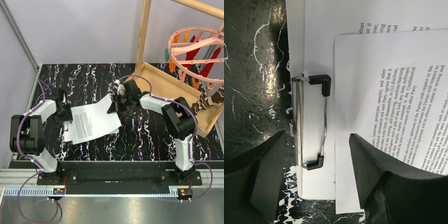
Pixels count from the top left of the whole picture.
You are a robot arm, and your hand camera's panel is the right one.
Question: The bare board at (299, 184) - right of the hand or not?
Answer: no

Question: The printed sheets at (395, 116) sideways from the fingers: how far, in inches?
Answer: right by 2.6 inches

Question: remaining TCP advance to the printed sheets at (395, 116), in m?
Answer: 0.017 meters

